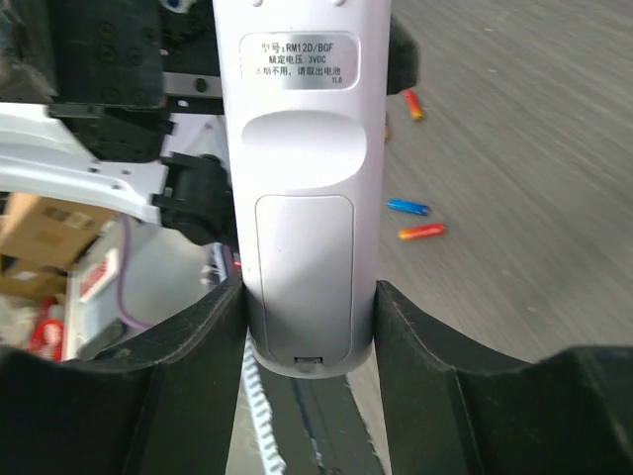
How big is the depth gap between the point at (605,240) and the point at (147,28), in millimeters? No need to be exact. Just the number.
Answer:
125
Is the distance from the camera to the point at (197,36) smaller than the distance from the camera to the point at (215,145)?
Answer:
Yes.
what depth is the point at (297,159) at
In millimeters, please. No need to be exact. Just the number.
Answer:
101
From the camera, how far is the point at (453,190), in millimeters? No need to be exact. Just the number.
Answer:
364
What distance is the point at (372,25) from the camera at, in millimeters? No need to be exact. Just the number.
Answer:
90
